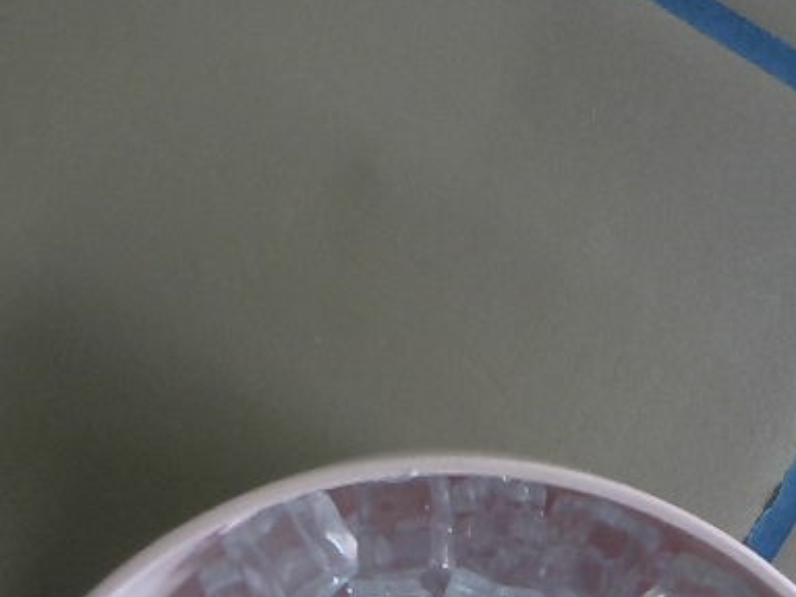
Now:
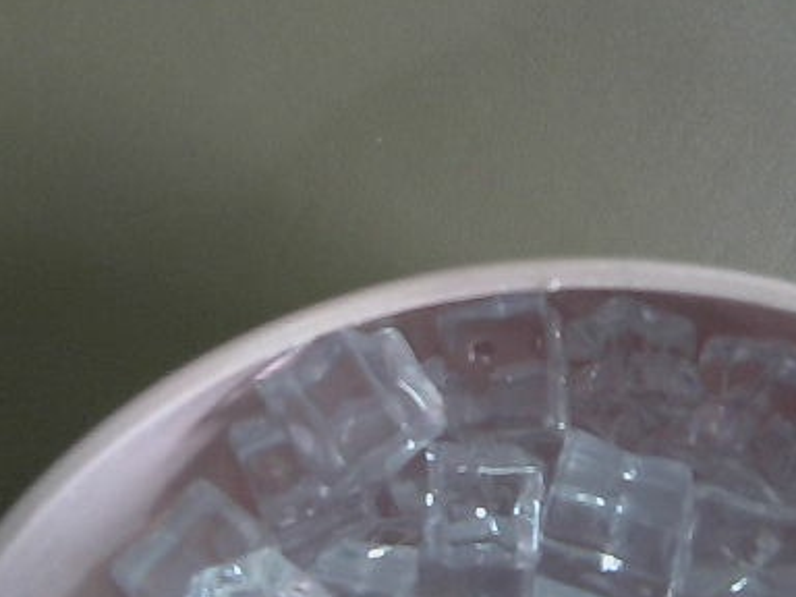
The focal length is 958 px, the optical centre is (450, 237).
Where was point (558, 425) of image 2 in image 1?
[442, 566]
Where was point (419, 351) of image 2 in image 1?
[342, 508]
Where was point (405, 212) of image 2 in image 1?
[338, 394]
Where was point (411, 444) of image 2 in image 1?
[336, 581]
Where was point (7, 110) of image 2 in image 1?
[30, 320]
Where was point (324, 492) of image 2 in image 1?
out of view
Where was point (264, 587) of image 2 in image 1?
out of view
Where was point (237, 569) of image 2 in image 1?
out of view
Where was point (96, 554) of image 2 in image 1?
out of view
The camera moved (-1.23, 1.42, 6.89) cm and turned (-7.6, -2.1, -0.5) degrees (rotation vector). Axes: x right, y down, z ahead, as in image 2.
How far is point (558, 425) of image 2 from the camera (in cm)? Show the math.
Match in image 1: (442, 566)
Lens distortion: small
Without the rotation = (442, 566) rotated by (7.6, 2.1, 0.5) degrees = (475, 430)
Shift in x = 475 - 558 = -83 px
Pixels from centre = 475 - 450 = 25 px
Depth = (focal length · move right - pixels from centre · move ahead) / shift = (958 · (-1.23) - 25 · 6.89) / (-83) = (-1178.34 - 172.25) / (-83) = -1350.59 / (-83) = 16.3 cm
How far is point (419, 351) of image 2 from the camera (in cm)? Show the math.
Match in image 1: (342, 508)
Lens distortion: small
Without the rotation = (342, 508) rotated by (7.6, 2.1, 0.5) degrees = (378, 374)
Shift in x = 378 - 419 = -41 px
Pixels from centre = 378 - 450 = -72 px
Depth = (focal length · move right - pixels from centre · move ahead) / shift = (958 · (-1.23) - (-72) · 6.89) / (-41) = (-1178.34 - (-496.08)) / (-41) = -682.26 / (-41) = 16.6 cm
